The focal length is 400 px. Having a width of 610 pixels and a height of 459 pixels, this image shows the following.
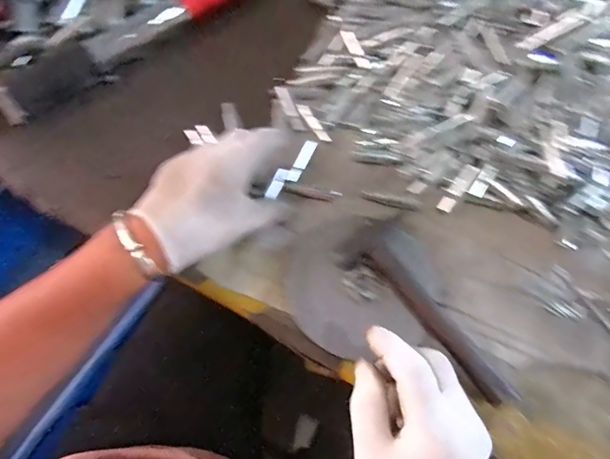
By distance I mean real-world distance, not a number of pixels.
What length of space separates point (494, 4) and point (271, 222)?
0.979 feet

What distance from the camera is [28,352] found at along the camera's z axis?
11.54 inches

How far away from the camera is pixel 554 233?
36.6 centimetres

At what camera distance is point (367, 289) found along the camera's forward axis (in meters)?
0.351

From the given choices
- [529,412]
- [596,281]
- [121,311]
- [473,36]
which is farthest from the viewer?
[121,311]

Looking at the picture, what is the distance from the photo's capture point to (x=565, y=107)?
0.368m

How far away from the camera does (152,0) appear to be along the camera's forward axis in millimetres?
449

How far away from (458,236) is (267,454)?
318 mm

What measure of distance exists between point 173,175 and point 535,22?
0.354 metres

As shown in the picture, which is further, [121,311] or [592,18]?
[121,311]

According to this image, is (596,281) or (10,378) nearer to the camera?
(10,378)

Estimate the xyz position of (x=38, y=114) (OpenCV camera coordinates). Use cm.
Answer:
(-28.1, -12.1, 42.2)

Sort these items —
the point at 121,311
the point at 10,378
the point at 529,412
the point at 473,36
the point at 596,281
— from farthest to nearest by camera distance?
the point at 121,311, the point at 473,36, the point at 596,281, the point at 529,412, the point at 10,378

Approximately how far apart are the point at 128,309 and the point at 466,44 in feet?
1.624

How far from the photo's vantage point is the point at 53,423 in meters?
0.483

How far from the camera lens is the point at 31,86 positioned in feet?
1.370

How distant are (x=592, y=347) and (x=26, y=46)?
62.6cm

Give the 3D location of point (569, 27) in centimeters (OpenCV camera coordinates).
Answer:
(23.7, -18.0, 36.0)

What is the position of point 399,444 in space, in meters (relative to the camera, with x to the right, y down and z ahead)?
(0.058, 0.131, 0.246)

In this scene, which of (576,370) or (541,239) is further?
(541,239)

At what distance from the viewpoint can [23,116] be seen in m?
0.417

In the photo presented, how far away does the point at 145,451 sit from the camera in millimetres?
377

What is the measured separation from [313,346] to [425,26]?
0.335 metres
